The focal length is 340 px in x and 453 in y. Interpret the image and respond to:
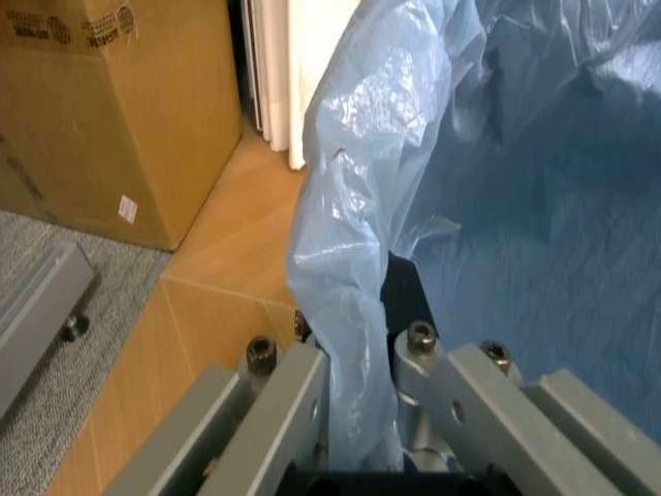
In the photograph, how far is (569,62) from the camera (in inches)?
6.11

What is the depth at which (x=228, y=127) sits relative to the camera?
76.6cm

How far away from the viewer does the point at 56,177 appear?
1.863 ft

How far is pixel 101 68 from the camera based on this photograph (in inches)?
17.04

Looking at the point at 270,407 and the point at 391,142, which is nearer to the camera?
the point at 270,407

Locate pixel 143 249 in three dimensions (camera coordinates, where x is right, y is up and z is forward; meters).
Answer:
(-0.351, -0.001, 0.633)

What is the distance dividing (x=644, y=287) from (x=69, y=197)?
760mm

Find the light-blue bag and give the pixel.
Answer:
(413,165)

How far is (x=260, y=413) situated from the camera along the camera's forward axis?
68 millimetres

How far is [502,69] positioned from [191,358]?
0.511m

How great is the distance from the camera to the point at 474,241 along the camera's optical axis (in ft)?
0.714

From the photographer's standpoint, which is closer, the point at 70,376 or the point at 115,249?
the point at 70,376

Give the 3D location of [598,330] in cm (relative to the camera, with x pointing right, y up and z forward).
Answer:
(15.8, -3.5, 19.3)

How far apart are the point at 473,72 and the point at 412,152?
0.290ft

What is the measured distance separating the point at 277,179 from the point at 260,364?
696 millimetres

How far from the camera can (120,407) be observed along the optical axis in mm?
477

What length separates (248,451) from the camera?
6.3 cm

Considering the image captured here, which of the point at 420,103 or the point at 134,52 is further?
the point at 134,52
